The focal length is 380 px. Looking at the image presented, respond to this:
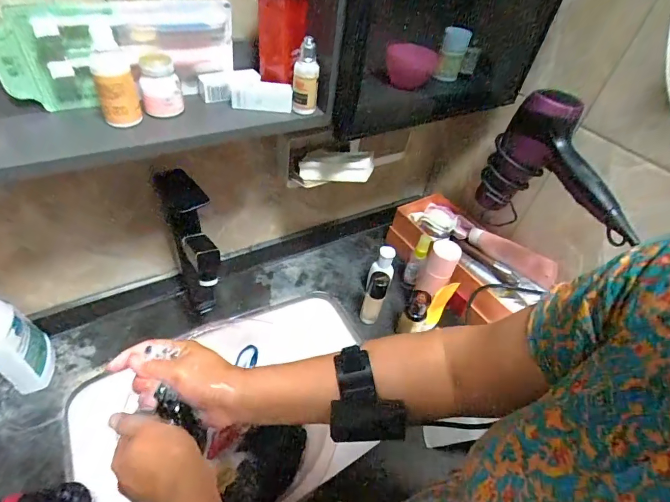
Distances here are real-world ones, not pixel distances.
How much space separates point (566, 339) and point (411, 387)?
16.0 centimetres

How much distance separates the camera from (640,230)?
1.739 ft

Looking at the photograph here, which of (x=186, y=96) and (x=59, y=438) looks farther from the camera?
(x=59, y=438)

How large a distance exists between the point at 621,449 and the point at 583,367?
5.4cm

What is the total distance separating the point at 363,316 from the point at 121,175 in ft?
1.559

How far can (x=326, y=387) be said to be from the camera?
0.382 meters

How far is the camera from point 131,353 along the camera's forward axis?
389mm

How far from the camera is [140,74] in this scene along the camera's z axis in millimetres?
393

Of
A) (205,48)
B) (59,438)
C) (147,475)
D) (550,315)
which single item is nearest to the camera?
(550,315)

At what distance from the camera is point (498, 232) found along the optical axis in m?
0.744

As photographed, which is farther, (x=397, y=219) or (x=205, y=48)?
(x=397, y=219)

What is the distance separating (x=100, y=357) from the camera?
0.616m

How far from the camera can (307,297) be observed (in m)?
0.749

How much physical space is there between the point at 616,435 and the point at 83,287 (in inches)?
27.54

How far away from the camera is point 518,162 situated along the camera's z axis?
0.594 m

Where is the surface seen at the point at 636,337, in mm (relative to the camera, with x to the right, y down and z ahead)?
(178, 51, 231)

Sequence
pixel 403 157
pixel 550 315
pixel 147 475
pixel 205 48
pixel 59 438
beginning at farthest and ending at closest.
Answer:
1. pixel 403 157
2. pixel 59 438
3. pixel 205 48
4. pixel 147 475
5. pixel 550 315

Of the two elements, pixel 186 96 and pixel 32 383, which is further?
pixel 32 383

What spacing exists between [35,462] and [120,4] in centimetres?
58.1

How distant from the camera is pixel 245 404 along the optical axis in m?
0.376

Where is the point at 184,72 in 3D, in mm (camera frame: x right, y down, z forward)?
(-186, -220, 451)

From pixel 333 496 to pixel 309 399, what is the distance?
0.216 metres

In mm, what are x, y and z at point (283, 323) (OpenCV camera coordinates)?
(-97, 135, 707)
